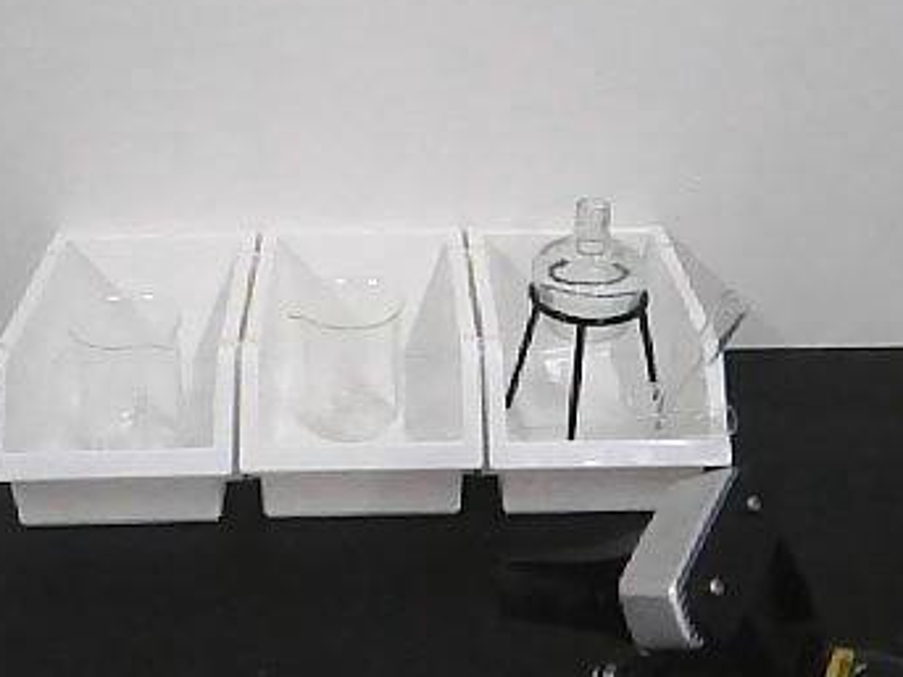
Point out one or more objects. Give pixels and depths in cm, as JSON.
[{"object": "round glass flask", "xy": [593, 272], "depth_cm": 89.4}, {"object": "small glass tube", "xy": [712, 351], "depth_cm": 83.7}, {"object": "black wire tripod stand", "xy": [577, 349], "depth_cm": 101.8}]
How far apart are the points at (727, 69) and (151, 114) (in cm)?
42.5
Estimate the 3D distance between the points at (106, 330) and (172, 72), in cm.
20.8
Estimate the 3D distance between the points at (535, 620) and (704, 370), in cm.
32.8
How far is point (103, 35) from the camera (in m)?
0.928
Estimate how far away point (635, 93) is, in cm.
96.4
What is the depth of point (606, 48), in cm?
94.7
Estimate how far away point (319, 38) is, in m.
0.941
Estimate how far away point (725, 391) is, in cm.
82.8
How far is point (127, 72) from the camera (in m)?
0.940
